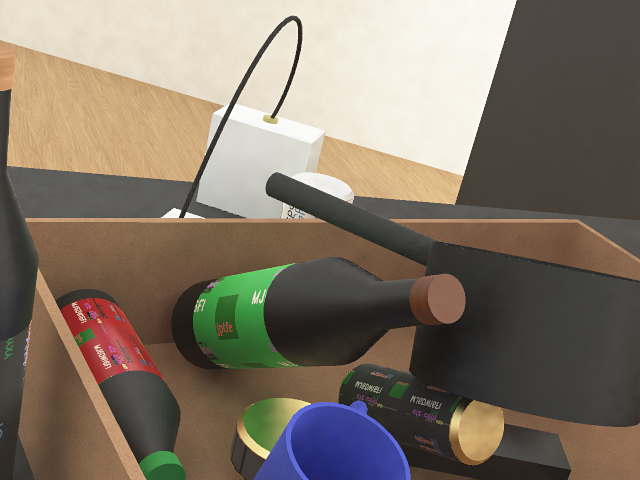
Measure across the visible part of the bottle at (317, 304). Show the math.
True size ≈ 7.3 cm
Opposite edges: (316, 259), (320, 365)
Size in pixels = sqrt((320 - 316)^2 + (365 - 259)^2) = 106 px
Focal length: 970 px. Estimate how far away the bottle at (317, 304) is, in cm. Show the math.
Distance from the camera = focal length * true size / size in pixels = 970 * 7.3 / 106 = 66.8 cm
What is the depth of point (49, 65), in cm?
385.3
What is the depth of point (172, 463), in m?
0.620
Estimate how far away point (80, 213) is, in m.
1.055
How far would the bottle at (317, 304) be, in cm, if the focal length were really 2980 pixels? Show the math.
Distance from the camera = focal length * true size / size in pixels = 2980 * 7.3 / 106 = 205.2 cm
